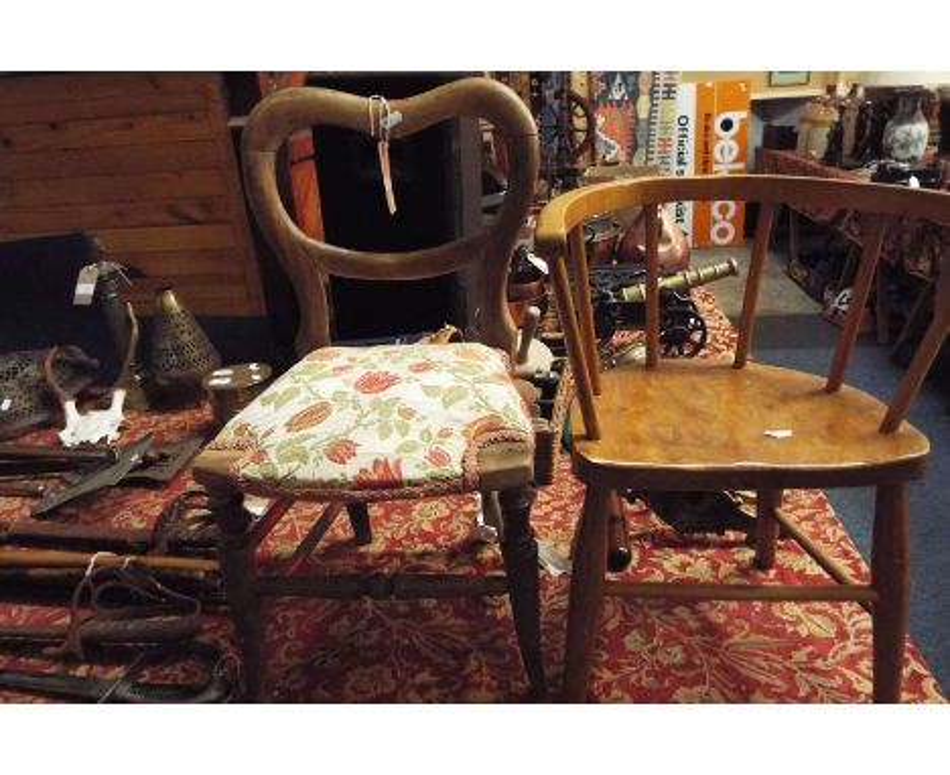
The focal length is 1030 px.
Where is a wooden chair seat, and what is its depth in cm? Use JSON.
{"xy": [739, 429], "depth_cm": 134.6}
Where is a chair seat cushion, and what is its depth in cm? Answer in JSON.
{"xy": [376, 425], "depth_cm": 134.3}
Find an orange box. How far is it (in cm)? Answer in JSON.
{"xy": [721, 157], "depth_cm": 430.1}
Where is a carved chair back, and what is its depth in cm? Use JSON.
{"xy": [394, 264], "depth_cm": 158.8}
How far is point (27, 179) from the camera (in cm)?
280.2
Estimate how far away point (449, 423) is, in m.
1.35
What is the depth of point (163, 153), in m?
2.73
